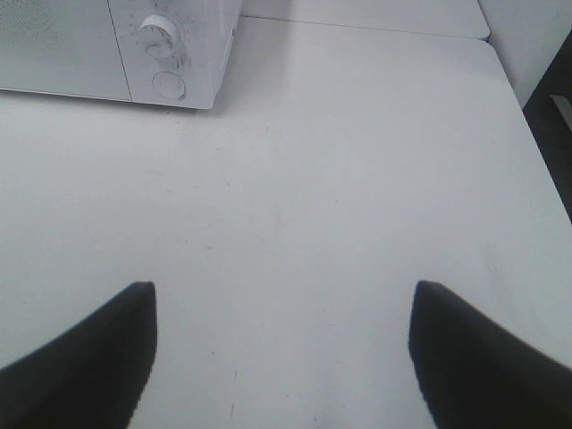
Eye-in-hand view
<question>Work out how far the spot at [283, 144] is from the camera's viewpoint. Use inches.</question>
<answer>20.2 in.</answer>
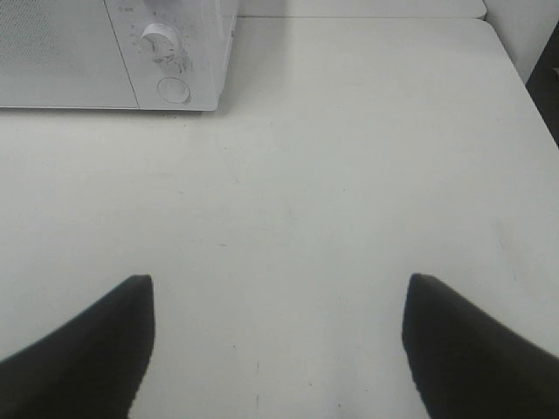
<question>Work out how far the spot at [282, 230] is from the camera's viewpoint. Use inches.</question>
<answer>17.1 in.</answer>
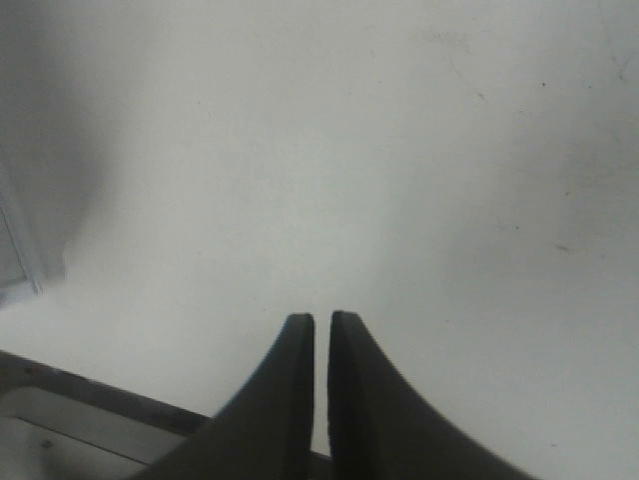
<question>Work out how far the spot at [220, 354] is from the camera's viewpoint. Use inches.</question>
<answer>11.4 in.</answer>
